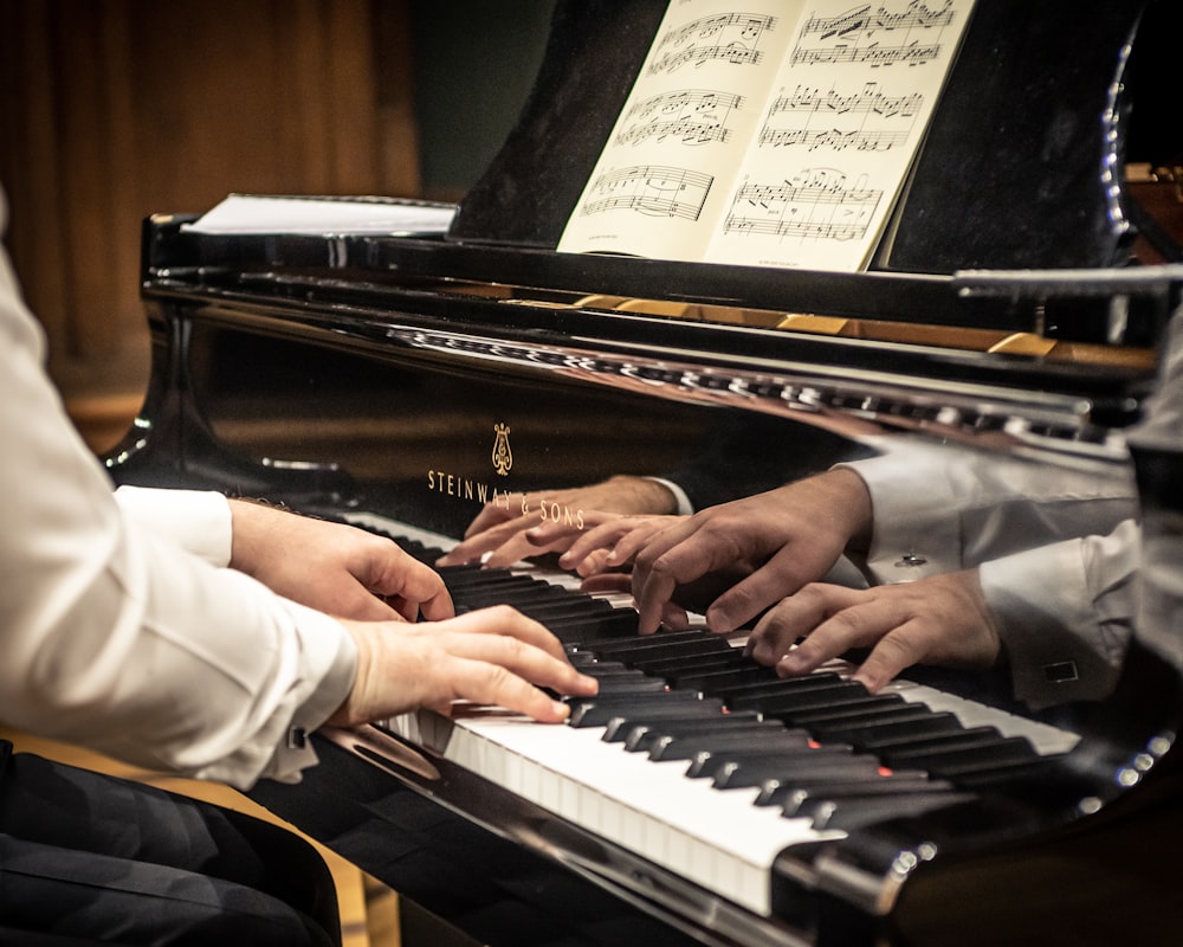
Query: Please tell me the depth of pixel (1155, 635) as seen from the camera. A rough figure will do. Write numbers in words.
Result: eighty-nine centimetres
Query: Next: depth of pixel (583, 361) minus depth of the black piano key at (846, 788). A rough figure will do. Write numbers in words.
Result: eighteen centimetres
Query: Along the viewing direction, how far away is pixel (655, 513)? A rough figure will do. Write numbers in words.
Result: one hundred eight centimetres
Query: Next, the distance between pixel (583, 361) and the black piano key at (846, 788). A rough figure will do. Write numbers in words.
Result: thirty centimetres
